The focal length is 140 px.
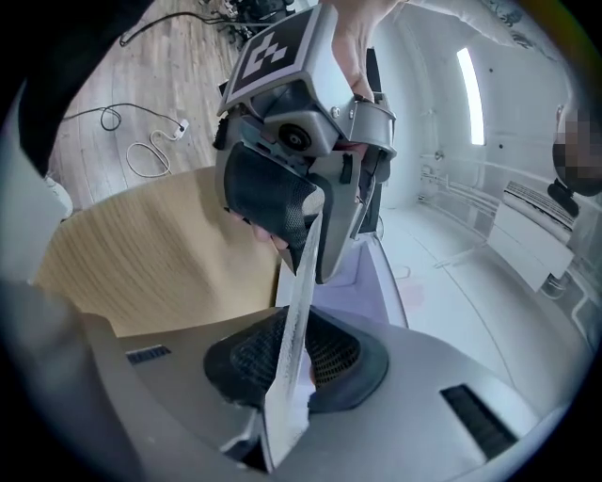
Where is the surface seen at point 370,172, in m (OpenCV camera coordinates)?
(0.072, -0.068, 0.134)

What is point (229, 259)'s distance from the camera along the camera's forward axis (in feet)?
0.620

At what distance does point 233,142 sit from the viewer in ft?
0.325

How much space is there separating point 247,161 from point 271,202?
40 mm

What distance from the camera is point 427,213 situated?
2300 mm

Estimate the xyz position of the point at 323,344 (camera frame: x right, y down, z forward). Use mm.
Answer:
(11, 54, 62)

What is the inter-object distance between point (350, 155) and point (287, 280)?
0.891ft

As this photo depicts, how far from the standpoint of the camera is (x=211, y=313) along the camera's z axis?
13.9 cm

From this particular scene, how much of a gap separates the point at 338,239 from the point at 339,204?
0.101ft

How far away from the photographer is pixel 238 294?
0.635 ft

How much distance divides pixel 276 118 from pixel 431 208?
3653 millimetres

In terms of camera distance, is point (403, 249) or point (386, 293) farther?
point (403, 249)

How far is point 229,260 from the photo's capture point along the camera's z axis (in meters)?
0.189

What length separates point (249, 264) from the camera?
237mm

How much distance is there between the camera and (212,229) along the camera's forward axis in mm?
165

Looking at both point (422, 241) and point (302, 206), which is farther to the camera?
point (422, 241)

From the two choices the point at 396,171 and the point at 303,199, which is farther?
the point at 396,171
